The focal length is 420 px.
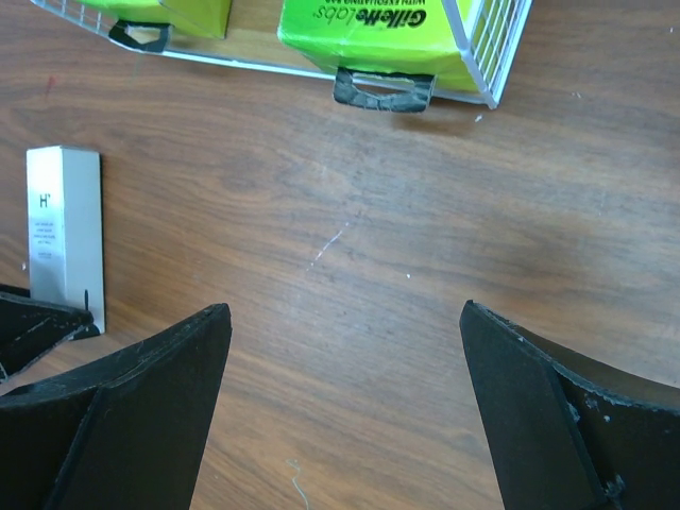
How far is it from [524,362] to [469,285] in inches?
5.74

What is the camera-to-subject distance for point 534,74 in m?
0.217

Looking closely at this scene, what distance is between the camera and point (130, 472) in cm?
8.1

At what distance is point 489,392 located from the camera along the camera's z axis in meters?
0.120

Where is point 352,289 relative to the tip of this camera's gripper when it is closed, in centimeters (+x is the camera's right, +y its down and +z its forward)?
(0.4, 0.0, 12.2)

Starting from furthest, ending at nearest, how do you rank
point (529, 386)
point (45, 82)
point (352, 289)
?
1. point (45, 82)
2. point (352, 289)
3. point (529, 386)

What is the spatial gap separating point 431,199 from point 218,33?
0.607ft

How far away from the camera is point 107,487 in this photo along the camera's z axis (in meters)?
0.074

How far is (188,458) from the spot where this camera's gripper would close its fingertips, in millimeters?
66

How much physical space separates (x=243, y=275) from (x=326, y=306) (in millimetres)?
73

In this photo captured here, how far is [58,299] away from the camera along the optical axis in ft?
1.180

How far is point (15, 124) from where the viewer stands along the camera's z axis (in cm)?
43.5

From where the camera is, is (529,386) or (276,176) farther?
(276,176)

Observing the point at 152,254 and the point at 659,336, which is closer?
the point at 659,336

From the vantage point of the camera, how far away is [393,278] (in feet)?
0.848

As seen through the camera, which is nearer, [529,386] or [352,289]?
[529,386]

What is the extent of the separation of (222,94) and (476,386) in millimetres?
277

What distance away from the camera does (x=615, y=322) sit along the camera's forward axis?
207mm

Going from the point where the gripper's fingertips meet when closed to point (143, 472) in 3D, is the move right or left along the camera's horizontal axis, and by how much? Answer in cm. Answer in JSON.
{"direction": "left", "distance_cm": 4.1}

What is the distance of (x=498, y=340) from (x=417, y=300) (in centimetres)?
14.0

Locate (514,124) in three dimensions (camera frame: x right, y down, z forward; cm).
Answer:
(8.9, -7.3, 22.3)

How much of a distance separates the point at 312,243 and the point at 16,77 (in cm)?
39.6

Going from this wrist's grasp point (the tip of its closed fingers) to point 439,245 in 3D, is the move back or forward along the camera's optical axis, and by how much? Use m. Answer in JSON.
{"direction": "forward", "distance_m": 0.095}

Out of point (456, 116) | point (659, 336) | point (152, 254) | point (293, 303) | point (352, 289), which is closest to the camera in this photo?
point (659, 336)

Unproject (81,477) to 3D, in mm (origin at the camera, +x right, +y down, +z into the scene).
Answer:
(-43, 35, 67)

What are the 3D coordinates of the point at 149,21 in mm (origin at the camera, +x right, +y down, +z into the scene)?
(-133, -160, 276)

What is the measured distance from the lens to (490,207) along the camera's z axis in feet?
0.758
